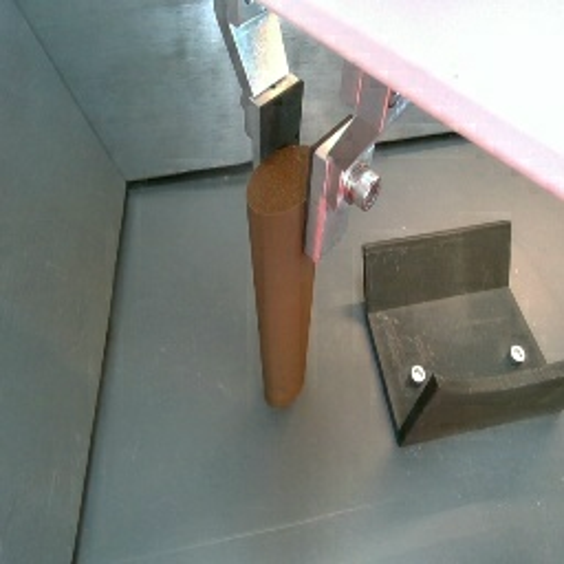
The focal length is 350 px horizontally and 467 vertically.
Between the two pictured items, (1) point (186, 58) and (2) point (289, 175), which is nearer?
(2) point (289, 175)

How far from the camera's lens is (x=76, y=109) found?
0.33 meters

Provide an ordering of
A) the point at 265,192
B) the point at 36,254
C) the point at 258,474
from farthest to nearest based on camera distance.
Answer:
the point at 36,254
the point at 258,474
the point at 265,192

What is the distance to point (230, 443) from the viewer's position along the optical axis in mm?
236

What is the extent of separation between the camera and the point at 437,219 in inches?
12.62

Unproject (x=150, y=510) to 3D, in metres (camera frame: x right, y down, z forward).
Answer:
(-0.080, 0.108, 0.219)

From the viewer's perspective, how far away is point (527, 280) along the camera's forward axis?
28.7cm

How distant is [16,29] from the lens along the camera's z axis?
30.9cm

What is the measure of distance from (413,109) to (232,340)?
0.859 feet

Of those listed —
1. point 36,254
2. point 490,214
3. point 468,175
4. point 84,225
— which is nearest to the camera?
point 36,254

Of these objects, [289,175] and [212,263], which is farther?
[212,263]

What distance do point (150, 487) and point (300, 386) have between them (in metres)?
0.11

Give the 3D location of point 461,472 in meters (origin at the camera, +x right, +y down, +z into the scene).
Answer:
(0.121, 0.092, 0.223)

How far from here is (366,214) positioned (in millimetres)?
326

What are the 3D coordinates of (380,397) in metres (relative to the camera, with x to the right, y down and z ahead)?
(0.075, 0.061, 0.247)

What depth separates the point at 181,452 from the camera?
23.4 cm

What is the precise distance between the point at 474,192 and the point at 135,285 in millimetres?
325

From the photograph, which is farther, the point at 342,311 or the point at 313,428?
the point at 342,311

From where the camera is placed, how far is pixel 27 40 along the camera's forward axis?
313 mm

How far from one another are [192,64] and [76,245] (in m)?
0.17

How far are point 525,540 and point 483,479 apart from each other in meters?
0.03

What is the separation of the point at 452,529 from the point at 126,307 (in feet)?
0.87

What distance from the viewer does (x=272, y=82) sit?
0.434ft
